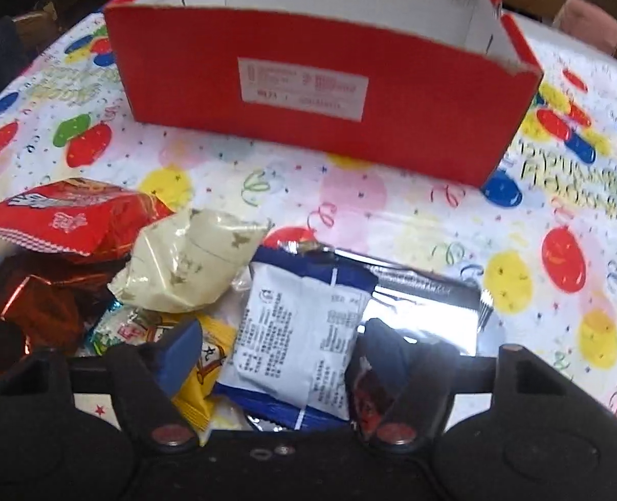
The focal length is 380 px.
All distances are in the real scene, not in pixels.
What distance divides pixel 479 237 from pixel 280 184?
139 millimetres

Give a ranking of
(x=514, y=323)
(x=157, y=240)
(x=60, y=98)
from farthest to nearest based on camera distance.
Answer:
(x=60, y=98)
(x=514, y=323)
(x=157, y=240)

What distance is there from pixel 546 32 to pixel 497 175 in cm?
41.8

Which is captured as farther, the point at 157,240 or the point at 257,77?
the point at 257,77

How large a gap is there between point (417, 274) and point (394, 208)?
0.204 ft

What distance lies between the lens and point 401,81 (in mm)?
199

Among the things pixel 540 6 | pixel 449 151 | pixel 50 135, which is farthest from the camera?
pixel 540 6

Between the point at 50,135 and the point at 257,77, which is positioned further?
the point at 50,135

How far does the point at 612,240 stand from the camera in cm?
24.5

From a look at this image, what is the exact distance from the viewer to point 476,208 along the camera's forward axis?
0.251 meters

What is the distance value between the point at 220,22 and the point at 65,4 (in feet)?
8.569

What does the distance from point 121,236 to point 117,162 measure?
11.1cm

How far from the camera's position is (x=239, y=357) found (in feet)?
0.539

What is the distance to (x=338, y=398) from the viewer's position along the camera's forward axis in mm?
159

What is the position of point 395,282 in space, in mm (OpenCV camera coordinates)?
(46, 17, 197)

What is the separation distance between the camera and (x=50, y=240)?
0.142m

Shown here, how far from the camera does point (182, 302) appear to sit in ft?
0.556

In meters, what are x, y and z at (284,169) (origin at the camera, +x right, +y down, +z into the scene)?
(-0.016, -0.056, 0.260)

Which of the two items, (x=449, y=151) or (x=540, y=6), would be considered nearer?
(x=449, y=151)

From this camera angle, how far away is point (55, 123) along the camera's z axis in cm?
28.1

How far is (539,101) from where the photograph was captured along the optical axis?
0.338 metres

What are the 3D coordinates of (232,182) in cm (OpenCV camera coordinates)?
(-5.2, -4.6, 25.2)

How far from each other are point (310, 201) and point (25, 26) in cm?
60.9
